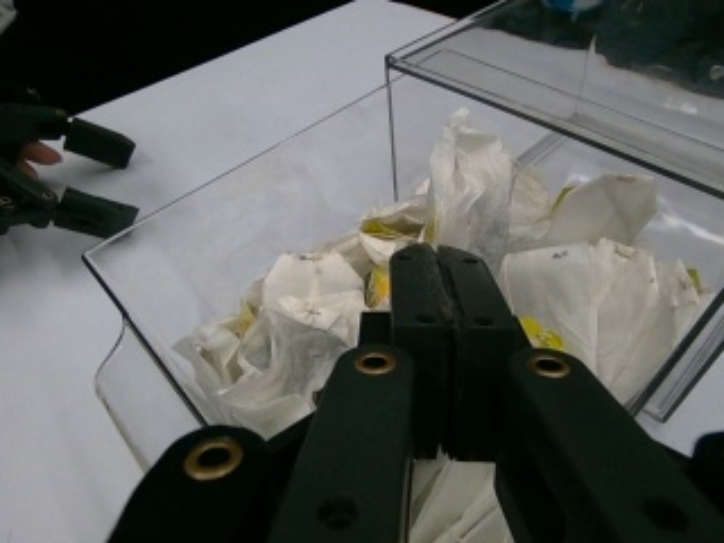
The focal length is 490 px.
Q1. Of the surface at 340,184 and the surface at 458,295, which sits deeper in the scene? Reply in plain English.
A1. The surface at 340,184.

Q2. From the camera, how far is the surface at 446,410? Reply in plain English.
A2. Close to 8.3 cm.

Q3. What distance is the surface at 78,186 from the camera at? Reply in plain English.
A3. 36.3 cm, roughly.

